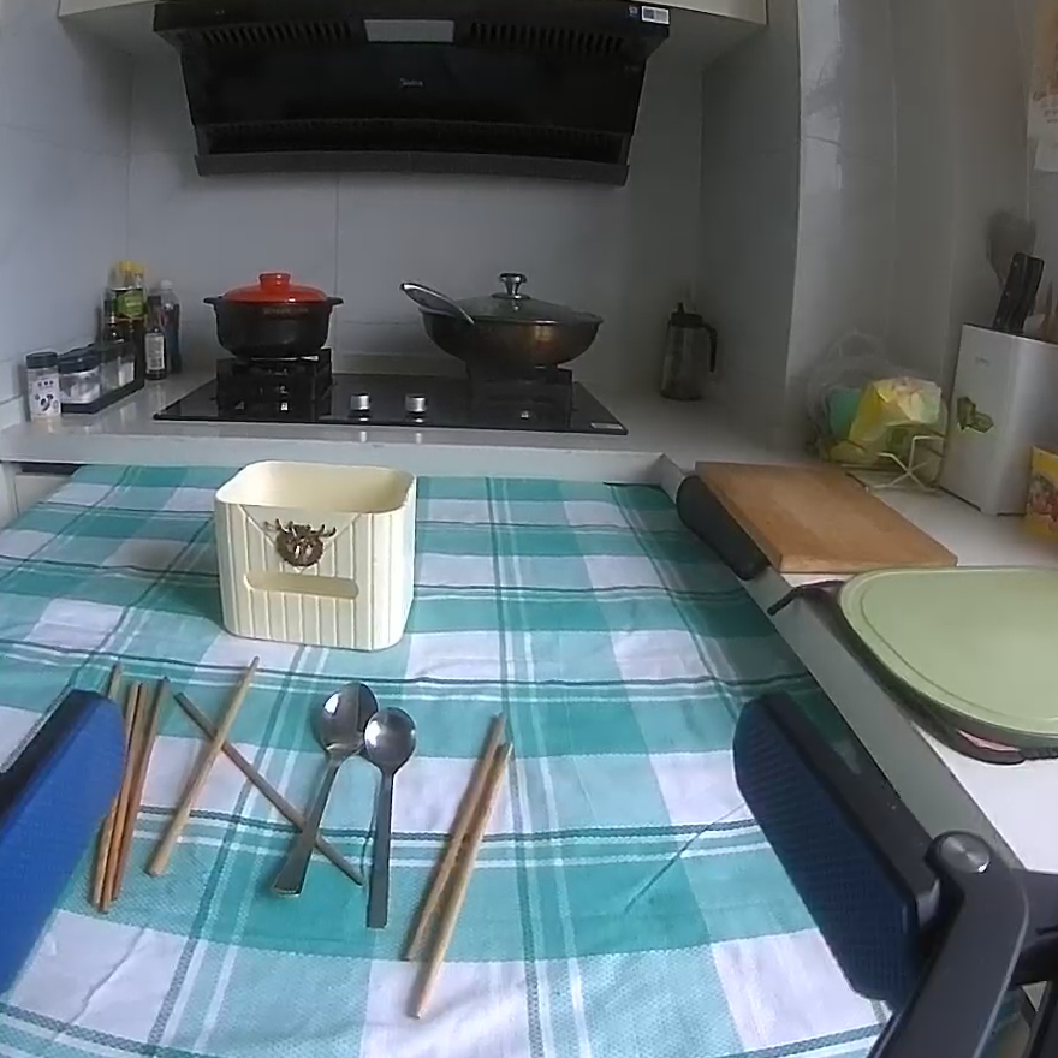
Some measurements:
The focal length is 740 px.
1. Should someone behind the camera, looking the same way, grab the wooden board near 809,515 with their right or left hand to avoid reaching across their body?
Right
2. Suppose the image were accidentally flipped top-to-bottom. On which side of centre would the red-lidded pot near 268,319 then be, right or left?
Left
